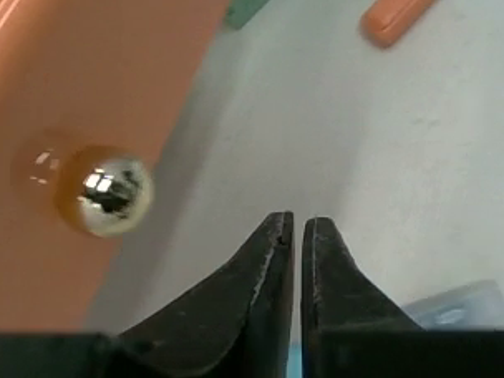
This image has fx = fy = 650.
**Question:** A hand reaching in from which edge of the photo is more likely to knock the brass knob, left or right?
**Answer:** left

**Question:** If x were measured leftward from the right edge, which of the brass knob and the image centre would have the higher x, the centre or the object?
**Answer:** the object

